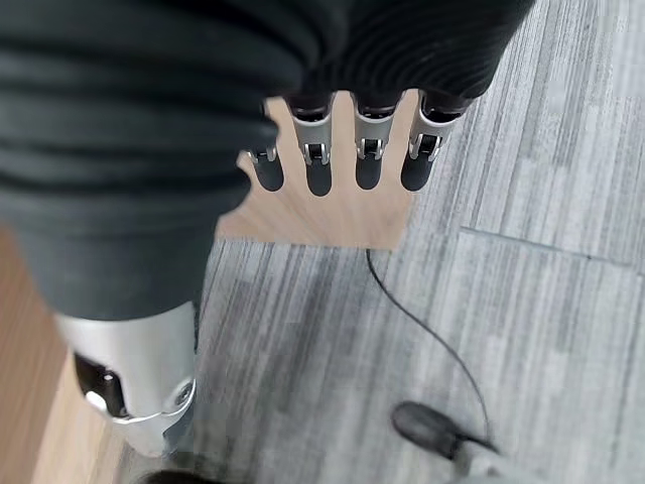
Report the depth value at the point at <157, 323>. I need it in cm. 6.5 centimeters.
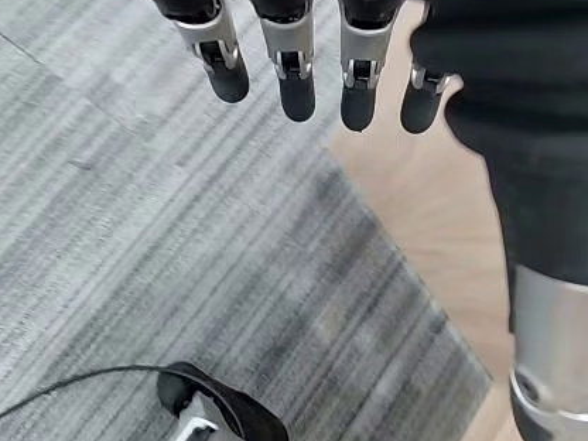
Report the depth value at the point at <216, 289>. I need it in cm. 55.3 centimeters.
